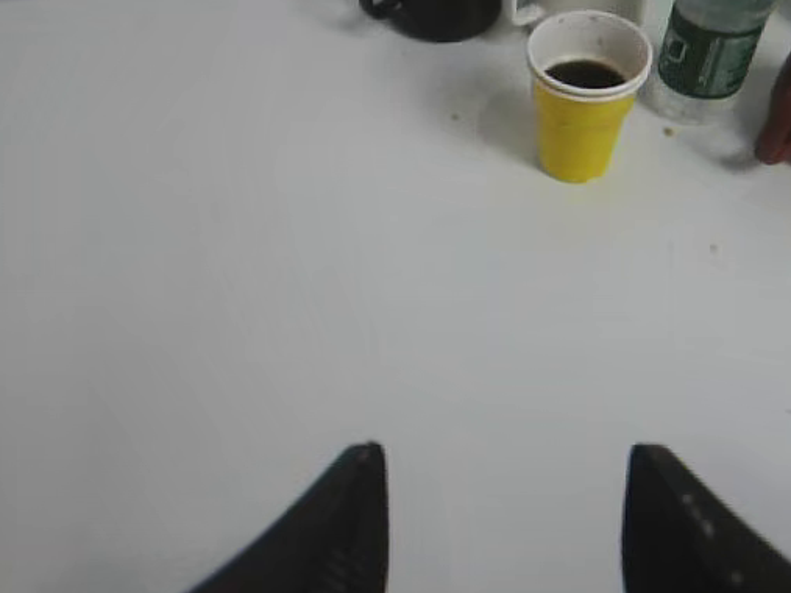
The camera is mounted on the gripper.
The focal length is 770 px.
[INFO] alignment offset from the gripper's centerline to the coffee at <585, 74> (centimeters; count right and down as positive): (6, -3)
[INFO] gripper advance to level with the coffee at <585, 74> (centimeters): 39
